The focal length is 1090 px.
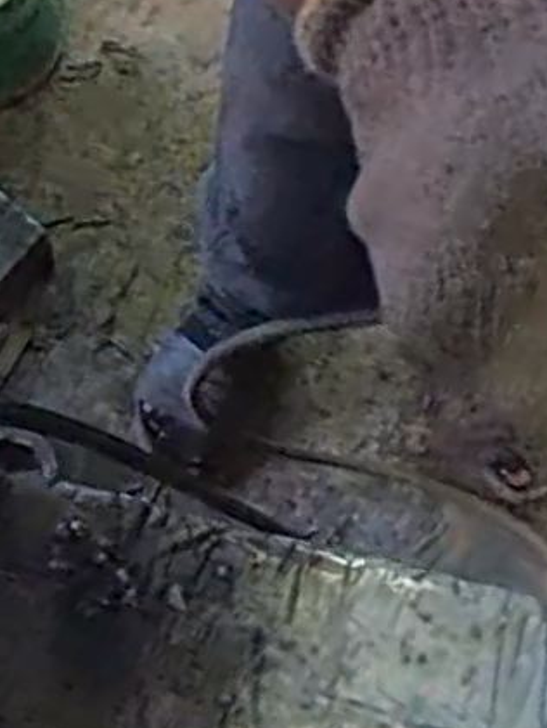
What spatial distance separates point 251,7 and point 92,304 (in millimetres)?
661

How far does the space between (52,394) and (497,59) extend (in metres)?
0.965

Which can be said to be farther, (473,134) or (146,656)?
(146,656)

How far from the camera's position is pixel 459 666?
257 millimetres

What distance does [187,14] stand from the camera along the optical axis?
1267 mm

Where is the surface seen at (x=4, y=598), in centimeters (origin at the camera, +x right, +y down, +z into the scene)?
(-6.2, 5.4, 25.0)

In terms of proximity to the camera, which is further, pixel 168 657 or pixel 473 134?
pixel 168 657

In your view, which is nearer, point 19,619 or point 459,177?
point 459,177

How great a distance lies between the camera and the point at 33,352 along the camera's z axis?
1146 mm

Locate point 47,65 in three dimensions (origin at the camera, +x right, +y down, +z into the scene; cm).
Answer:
(-26.2, -34.6, 122.7)

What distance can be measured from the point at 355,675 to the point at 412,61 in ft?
0.455

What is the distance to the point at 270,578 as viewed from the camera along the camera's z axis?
257 millimetres

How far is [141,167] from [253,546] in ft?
3.307

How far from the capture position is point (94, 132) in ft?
4.006

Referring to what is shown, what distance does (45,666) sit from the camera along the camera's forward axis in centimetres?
24.9

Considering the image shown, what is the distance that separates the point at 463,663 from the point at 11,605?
10.4cm

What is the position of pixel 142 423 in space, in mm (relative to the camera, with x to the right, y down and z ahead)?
(-136, 61, 1127)

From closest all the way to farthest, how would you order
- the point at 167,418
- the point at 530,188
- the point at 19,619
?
the point at 530,188, the point at 19,619, the point at 167,418

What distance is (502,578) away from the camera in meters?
1.140

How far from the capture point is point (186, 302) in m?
1.146

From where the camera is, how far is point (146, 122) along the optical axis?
4.039 ft

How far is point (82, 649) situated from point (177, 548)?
3.1 centimetres

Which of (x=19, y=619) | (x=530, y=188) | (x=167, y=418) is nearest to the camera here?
(x=530, y=188)
